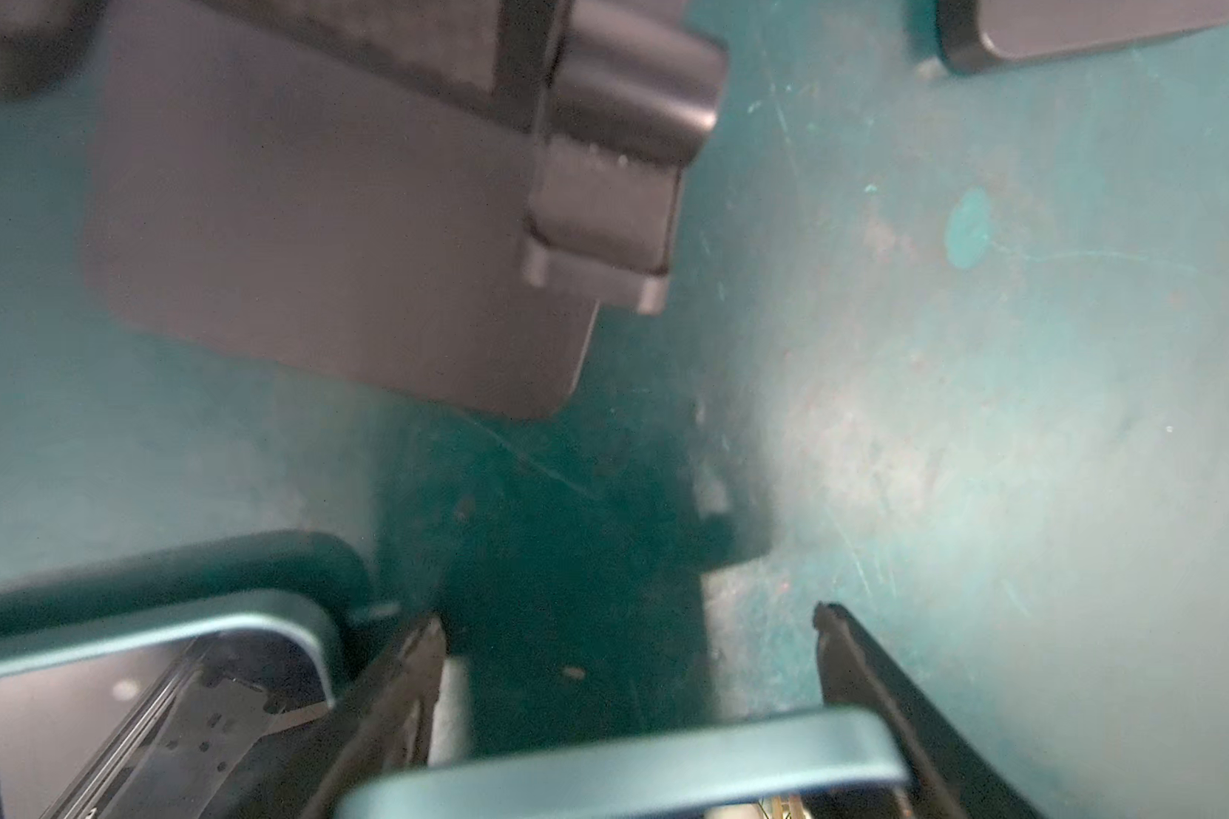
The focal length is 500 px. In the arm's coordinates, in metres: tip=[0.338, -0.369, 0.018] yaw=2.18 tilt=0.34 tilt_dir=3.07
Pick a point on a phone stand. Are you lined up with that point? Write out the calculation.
Phone stand: pixel (342, 225)
Where the gripper would land: (603, 603)
Error right in the picture: about -0.041 m
Error up in the picture: about 0.072 m
Picture right, in the arm's axes = (cos(yaw), sin(yaw)) = (cos(2.18), sin(2.18)) = (-0.572, 0.820)
Picture up, in the arm's axes = (-sin(yaw), cos(yaw)) = (-0.820, -0.572)
Move = error right * picture right + error up * picture up = -0.041 * (-0.572, 0.820) + 0.072 * (-0.820, -0.572) = (-0.036, -0.075) m
Goal = tip + move = (0.338, -0.369) + (-0.036, -0.075) = (0.302, -0.444) m
Distance to move = sqrt((-0.036)^2 + (-0.075)^2) = 0.083 m
Lined up (within 0.02 m)? 0.083 >= 0.02, so no
